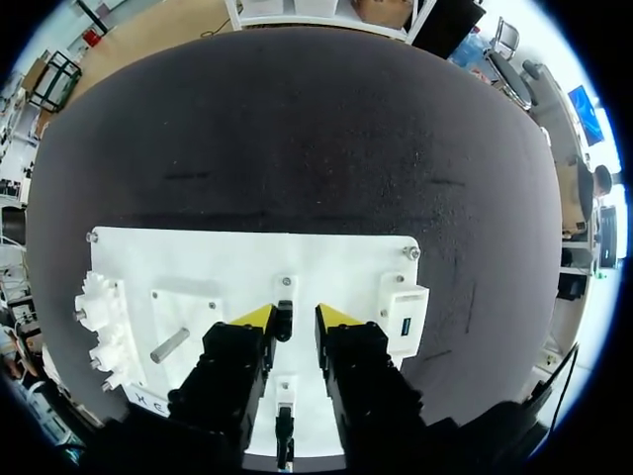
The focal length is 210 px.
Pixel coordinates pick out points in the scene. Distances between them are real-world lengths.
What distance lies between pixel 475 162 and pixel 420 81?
9.8 centimetres

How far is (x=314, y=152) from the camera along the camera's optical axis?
0.462 feet

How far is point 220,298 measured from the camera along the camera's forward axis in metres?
0.13

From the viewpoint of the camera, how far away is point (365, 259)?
0.437 ft

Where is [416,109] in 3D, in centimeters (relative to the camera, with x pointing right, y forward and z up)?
(10.0, 14.5, 11.0)

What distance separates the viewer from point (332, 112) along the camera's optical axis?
0.14 metres

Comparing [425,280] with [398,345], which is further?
[425,280]

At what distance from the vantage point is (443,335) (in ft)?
0.47

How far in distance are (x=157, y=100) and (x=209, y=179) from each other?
116 millimetres

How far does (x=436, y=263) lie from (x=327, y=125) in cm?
13.8

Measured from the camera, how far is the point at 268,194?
0.14 meters

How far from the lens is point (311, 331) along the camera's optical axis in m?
0.13

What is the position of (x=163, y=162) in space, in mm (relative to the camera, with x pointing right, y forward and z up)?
(-115, 136, 56)

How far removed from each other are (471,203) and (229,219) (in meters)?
0.20

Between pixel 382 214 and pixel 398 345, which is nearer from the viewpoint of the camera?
pixel 398 345

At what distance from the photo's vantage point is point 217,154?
13.8 centimetres

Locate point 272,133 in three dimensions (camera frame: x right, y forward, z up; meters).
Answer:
(-0.024, 0.140, 0.072)

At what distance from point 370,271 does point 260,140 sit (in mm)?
120

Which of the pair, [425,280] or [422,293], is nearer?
[422,293]

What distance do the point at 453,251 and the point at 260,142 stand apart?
17.7 cm

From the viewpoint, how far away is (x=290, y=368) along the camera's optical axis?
5.13 inches
